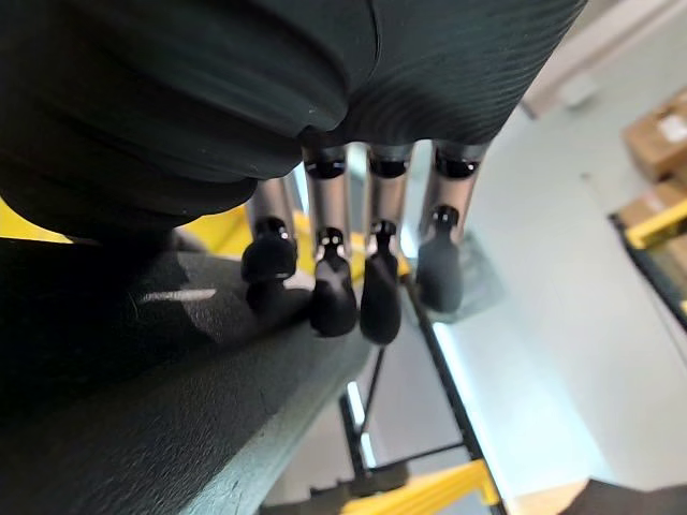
Let me know the depth of the point at column 664, row 284.
Approximately 1.069 metres.
Is the point at column 654, row 143 in excess of 2 metres from the lens?
Nope.
Do you think the point at column 292, row 335 or the point at column 430, row 107 is closer to the camera?
The point at column 430, row 107.
Which is nearer to us in this shot, the point at column 413, row 136 or the point at column 220, row 81?
The point at column 220, row 81.
dist the point at column 654, row 143 to the point at column 220, row 81?
Approximately 1.540 metres.
Where along the depth axis is the point at column 258, row 147, counting from the camera?
Approximately 0.066 metres.
Could you work out the distance between the point at column 430, row 107 and the point at column 292, row 335?
Approximately 0.087 metres.
